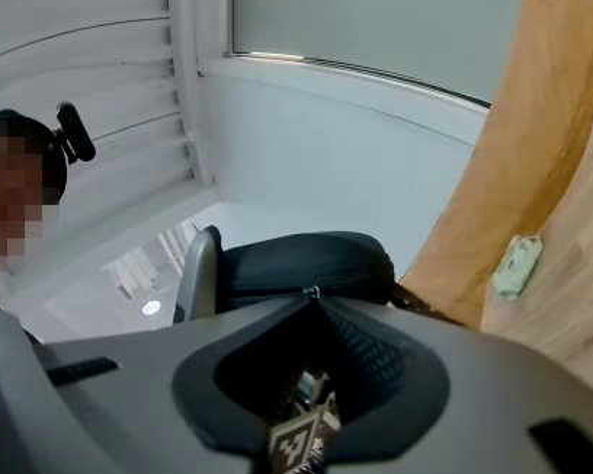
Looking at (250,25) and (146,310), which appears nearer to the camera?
(250,25)

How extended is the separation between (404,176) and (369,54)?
1.686 ft

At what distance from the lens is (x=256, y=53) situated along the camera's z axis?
99.9 centimetres

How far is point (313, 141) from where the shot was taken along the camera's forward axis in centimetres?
91.9

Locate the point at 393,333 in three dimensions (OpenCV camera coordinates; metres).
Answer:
(0.035, 0.037, 0.076)

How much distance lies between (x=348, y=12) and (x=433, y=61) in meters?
0.421

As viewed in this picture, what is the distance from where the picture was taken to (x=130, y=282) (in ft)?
12.741

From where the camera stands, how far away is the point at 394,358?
6.8 centimetres

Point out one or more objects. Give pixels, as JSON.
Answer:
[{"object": "case", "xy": [297, 256]}]

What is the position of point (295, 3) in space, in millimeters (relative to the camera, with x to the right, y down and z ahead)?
(-26, -1090, 671)

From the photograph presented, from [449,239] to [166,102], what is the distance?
1968 millimetres

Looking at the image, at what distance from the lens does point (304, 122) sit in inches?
35.03

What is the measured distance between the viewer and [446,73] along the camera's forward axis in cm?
50.4

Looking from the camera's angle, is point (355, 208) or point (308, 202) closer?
point (355, 208)

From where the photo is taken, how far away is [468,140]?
1.600ft

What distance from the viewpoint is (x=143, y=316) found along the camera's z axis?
416.5 centimetres

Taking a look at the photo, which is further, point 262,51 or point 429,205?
point 262,51

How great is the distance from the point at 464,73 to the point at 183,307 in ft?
2.980
